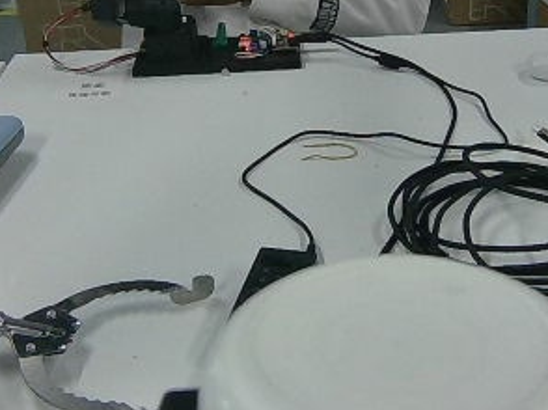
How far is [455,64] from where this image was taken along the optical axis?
98.8cm

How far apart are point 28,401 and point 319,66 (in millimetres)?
547

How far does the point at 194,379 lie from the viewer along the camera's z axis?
1.960 feet

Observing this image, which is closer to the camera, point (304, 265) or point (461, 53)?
point (304, 265)

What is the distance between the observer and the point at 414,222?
0.717 meters

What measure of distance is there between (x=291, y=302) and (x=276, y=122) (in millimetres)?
766

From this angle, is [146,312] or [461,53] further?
[461,53]

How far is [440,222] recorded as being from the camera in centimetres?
72.1

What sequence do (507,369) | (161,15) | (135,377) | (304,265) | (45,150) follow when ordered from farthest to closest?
1. (161,15)
2. (45,150)
3. (304,265)
4. (135,377)
5. (507,369)

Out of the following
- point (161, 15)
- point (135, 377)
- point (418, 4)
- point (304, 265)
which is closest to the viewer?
point (135, 377)

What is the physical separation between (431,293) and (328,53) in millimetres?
918

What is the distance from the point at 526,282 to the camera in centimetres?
64.3

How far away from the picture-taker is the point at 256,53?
1010 mm

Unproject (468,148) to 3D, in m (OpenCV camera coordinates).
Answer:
(0.183, -0.053, 0.804)

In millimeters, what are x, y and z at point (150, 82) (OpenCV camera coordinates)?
(-142, -140, 997)

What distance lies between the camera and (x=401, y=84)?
95.3cm

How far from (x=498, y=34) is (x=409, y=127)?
27.0 centimetres

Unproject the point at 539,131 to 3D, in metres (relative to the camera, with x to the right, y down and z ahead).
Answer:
(0.239, -0.066, 0.766)

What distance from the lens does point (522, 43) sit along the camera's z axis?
3.374 feet

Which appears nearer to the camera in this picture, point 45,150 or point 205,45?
point 45,150

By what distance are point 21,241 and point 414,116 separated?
0.402m

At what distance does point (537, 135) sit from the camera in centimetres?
77.0

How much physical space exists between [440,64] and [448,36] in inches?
3.39
